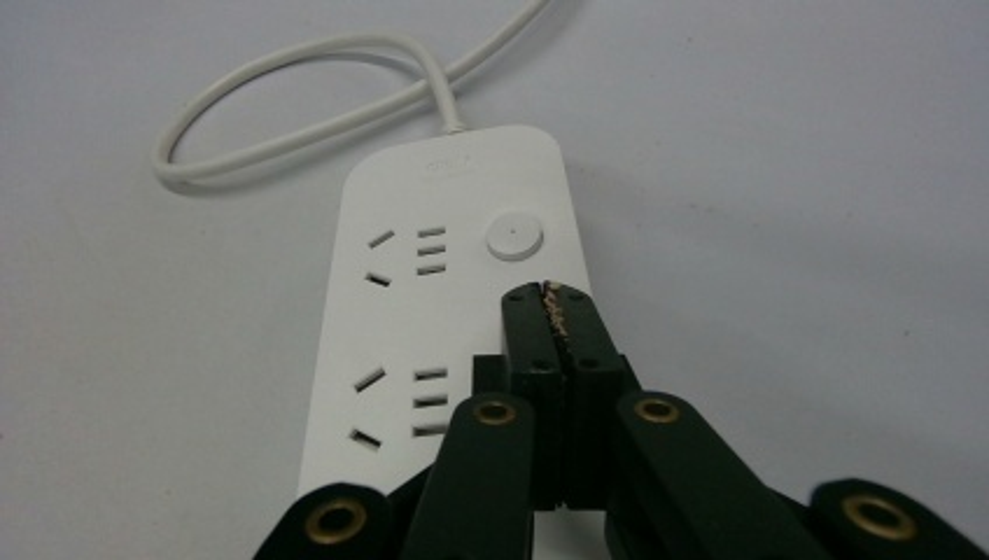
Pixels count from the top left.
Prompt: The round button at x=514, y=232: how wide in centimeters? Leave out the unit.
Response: 1.4

